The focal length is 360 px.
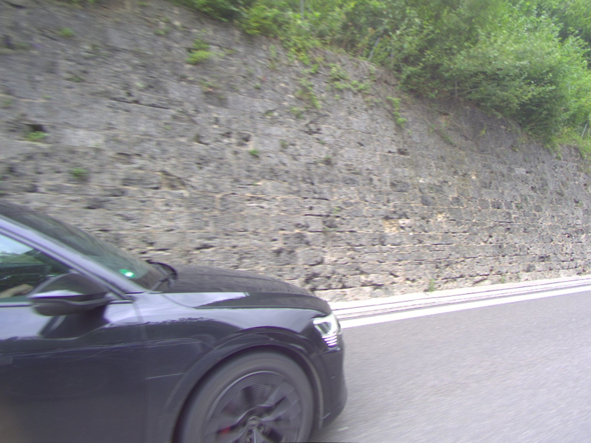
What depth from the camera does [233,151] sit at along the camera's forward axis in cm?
622

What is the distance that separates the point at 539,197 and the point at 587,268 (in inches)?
112

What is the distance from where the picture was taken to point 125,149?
18.0 feet

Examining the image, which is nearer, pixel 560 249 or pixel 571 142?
pixel 560 249

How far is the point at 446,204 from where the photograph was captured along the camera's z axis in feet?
27.9

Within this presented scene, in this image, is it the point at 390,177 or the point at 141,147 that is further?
the point at 390,177

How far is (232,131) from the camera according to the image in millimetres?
6310

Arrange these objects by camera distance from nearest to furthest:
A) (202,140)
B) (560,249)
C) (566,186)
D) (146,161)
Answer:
(146,161)
(202,140)
(560,249)
(566,186)

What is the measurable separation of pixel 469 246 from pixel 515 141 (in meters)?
4.14

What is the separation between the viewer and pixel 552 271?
32.9 feet

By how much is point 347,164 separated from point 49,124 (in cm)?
491

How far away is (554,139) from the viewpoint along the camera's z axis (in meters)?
11.7

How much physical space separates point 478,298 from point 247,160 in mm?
5153

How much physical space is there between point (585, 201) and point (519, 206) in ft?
13.7

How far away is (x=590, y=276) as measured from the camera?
10.1 metres

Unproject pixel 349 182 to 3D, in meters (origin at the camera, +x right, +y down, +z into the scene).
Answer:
(1.09, -0.75, 7.25)

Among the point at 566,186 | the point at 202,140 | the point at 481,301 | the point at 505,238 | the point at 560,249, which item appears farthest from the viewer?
the point at 566,186

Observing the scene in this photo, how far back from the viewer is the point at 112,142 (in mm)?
5398

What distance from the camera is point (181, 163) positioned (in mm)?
5815

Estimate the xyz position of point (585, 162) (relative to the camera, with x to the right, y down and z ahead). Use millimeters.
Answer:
(10443, -2030, 12527)

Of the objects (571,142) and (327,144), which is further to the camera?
(571,142)

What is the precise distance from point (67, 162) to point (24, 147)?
50cm

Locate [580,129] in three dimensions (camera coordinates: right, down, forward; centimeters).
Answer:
(1131, -353, 1379)
